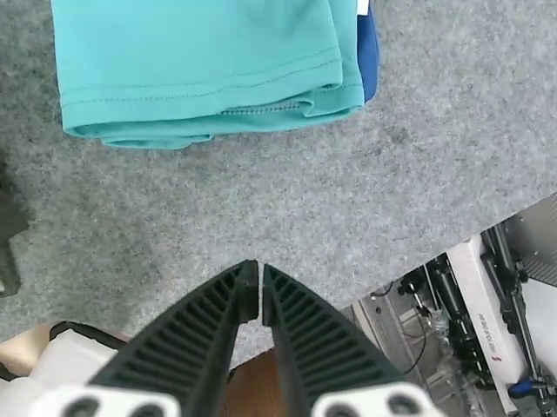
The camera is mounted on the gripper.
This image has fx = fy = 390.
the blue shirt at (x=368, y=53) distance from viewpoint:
0.217 meters
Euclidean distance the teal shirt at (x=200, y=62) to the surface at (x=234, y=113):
0.029 meters
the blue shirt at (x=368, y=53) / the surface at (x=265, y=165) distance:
0.097 meters
